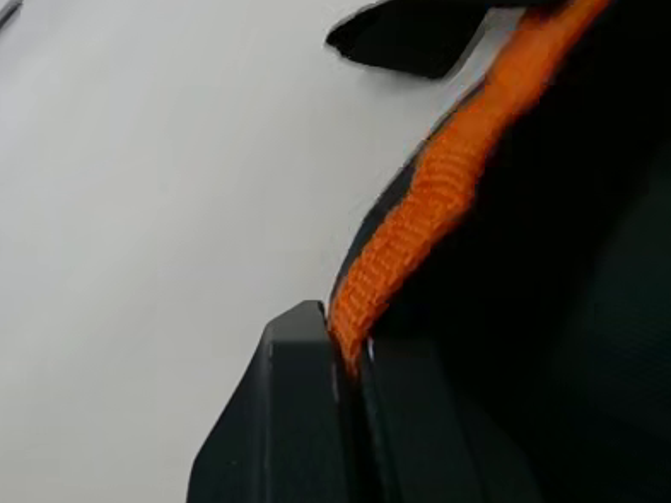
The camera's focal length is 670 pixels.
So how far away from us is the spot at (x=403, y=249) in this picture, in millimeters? ~84 millimeters
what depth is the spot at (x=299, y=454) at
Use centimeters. ~6.2 centimeters
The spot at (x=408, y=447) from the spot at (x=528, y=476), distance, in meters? ~0.011 meters
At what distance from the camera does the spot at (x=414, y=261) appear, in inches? ~3.3 inches
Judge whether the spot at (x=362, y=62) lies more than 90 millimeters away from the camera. yes
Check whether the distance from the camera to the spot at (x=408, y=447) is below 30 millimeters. no
